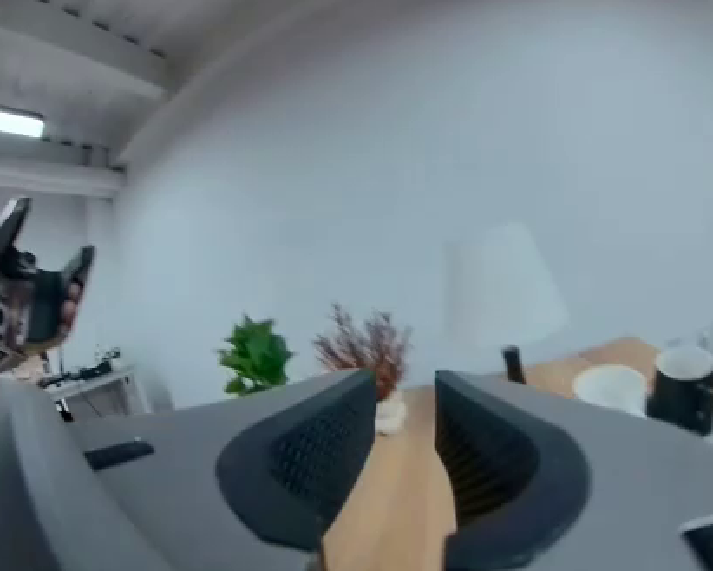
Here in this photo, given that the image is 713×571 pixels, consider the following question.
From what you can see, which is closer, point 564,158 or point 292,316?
point 564,158

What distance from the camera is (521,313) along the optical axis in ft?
1.083

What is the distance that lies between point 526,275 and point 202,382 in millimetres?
2293

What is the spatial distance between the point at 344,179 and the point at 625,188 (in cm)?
125.4

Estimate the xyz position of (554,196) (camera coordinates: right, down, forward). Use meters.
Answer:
(0.777, -0.332, 0.813)

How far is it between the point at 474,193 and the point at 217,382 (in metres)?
2.055

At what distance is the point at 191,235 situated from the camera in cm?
173.3

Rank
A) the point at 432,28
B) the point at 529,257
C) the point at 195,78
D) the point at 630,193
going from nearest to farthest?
the point at 529,257, the point at 630,193, the point at 432,28, the point at 195,78

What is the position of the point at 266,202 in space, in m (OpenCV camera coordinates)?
(-0.512, -0.449, 1.398)

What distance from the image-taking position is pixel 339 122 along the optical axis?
113.9cm

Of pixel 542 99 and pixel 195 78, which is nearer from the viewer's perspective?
pixel 542 99

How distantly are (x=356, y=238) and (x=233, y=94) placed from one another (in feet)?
4.303

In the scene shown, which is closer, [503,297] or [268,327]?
[503,297]

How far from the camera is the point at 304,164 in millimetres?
1256

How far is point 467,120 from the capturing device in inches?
35.47

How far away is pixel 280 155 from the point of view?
1.308m

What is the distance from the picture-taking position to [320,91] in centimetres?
115.2

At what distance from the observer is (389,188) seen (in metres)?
1.096

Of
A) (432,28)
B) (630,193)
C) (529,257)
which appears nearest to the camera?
(529,257)

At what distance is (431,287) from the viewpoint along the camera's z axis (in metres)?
1.097

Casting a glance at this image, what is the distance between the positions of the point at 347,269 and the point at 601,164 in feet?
3.996

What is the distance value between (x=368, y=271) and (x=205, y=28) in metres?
2.125

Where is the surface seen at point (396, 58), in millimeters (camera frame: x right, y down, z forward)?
(158, -1087, 966)
